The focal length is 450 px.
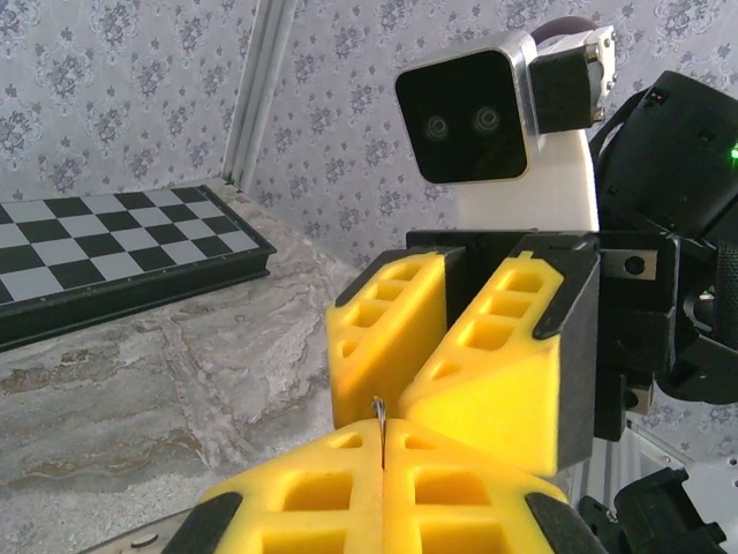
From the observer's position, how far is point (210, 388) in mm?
457

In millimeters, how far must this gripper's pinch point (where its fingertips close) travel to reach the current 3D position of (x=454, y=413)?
17

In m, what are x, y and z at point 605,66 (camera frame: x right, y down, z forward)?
(0.075, -0.069, 0.146)

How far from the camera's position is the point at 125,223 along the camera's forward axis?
54.9 cm

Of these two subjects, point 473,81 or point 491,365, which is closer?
point 491,365

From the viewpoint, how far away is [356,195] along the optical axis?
0.790 m

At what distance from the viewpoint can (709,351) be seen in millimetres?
209

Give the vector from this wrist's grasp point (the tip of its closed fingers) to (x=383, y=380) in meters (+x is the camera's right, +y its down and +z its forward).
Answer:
(0.001, -0.008, 0.026)

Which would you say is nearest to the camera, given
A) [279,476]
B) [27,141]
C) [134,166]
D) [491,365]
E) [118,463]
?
[279,476]

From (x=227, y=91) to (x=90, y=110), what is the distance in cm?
24.1

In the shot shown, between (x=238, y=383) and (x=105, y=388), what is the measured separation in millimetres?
122

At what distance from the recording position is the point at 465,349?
0.347ft

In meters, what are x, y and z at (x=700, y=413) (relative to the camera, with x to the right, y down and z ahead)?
(0.465, 0.194, 0.639)

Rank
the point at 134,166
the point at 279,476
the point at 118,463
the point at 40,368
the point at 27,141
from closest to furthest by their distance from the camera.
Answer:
the point at 279,476 < the point at 118,463 < the point at 40,368 < the point at 27,141 < the point at 134,166

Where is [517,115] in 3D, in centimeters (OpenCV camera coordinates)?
(4.3, -4.9, 13.5)

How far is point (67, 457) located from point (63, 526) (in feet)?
0.181

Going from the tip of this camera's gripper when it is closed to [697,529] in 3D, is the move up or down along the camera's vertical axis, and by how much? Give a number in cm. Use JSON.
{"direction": "down", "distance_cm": 15.8}

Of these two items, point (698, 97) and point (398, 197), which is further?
point (398, 197)

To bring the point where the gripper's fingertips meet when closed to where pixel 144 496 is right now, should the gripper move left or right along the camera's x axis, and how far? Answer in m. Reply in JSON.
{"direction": "left", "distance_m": 0.183}

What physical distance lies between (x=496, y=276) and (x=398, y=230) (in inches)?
25.71

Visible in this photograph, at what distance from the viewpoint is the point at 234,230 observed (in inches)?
24.70

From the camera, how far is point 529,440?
101mm

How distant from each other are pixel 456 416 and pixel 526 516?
0.039 metres

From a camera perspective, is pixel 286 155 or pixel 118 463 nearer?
pixel 118 463

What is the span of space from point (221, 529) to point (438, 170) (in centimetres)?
13.1

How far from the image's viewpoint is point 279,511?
0.197 ft

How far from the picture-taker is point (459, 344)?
0.353 feet
